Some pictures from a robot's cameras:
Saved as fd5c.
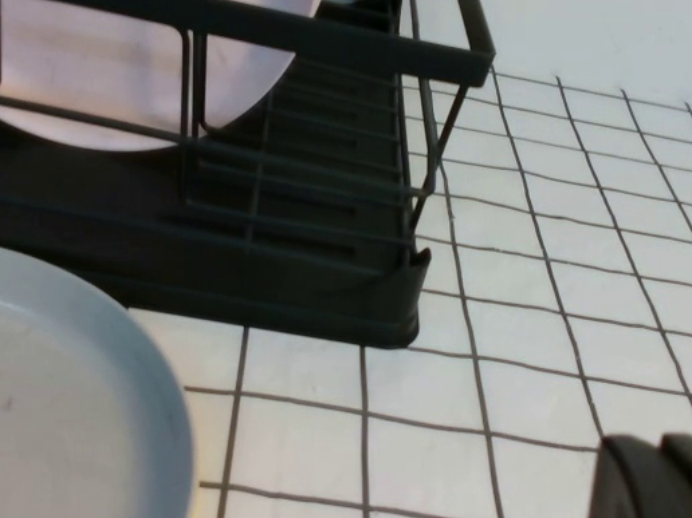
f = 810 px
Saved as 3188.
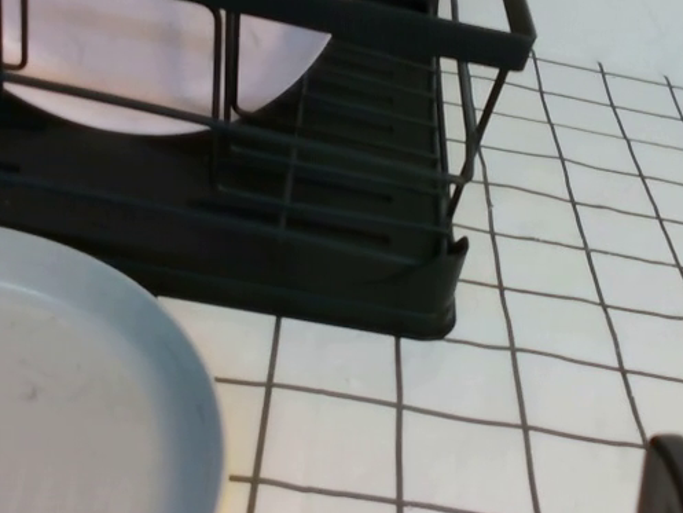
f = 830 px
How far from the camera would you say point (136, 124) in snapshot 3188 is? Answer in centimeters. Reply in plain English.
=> Close to 35.1 centimeters.
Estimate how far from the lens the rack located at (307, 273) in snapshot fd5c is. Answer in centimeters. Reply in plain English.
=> Roughly 32.6 centimeters.
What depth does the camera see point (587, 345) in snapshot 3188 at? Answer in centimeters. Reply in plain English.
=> Around 34.9 centimeters.
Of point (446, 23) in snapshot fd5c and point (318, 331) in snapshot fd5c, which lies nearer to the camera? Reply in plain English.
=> Point (318, 331) in snapshot fd5c is nearer the lens.
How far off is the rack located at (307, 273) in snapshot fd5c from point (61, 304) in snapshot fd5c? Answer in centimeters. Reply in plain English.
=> Just about 9.5 centimeters.
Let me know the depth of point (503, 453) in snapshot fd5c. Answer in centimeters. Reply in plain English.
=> Roughly 30.8 centimeters from the viewpoint.
